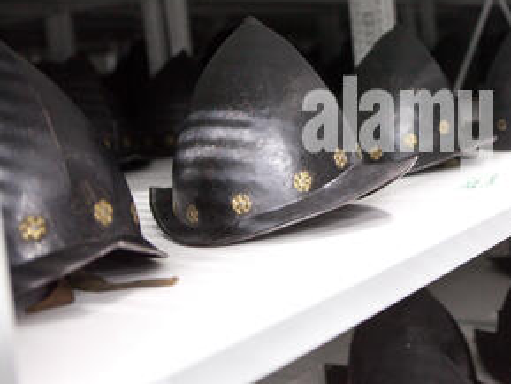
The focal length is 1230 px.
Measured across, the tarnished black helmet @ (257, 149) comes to 0.8 feet.
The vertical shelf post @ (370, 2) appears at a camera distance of 7.9 feet.
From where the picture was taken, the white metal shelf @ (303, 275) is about 4.5 feet away.
